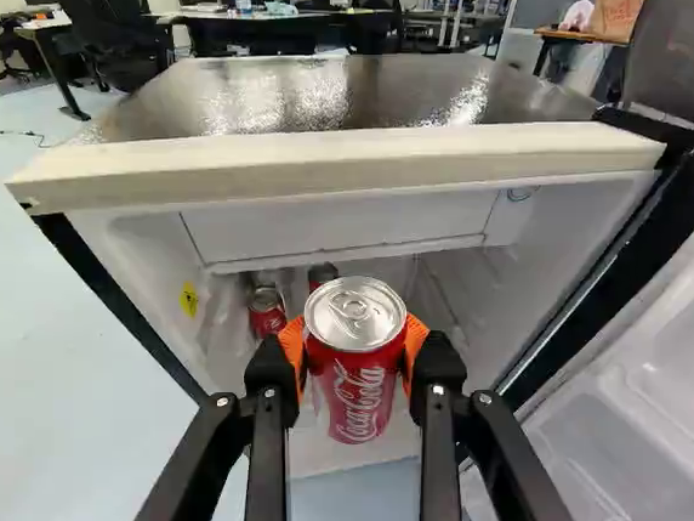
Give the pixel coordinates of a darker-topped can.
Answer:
(323, 276)

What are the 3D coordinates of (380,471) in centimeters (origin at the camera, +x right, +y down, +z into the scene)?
(8.3, 52.9, 69.9)

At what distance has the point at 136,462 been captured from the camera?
2.355 ft

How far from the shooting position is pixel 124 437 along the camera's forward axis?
0.763 meters

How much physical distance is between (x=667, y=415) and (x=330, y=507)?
27.33 inches

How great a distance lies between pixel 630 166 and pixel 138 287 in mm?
380

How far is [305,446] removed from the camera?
655 millimetres

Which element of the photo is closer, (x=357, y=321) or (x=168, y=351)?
(x=357, y=321)

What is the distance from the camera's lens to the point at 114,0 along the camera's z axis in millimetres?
1421

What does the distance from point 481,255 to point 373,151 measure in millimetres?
336

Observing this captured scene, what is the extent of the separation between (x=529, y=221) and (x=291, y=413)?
1.115ft

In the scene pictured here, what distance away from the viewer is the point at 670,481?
20.4 centimetres

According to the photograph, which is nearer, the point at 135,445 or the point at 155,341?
the point at 155,341

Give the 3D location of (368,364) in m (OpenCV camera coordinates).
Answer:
(0.011, 0.054, 0.148)

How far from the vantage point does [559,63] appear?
2.578 metres

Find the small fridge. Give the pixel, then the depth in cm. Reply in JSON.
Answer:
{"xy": [343, 158], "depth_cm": 17.7}

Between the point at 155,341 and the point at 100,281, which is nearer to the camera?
the point at 100,281

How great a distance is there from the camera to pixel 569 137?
0.673 ft

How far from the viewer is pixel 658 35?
2.885 ft

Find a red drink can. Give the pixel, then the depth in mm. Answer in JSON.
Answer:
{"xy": [360, 395], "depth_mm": 163}
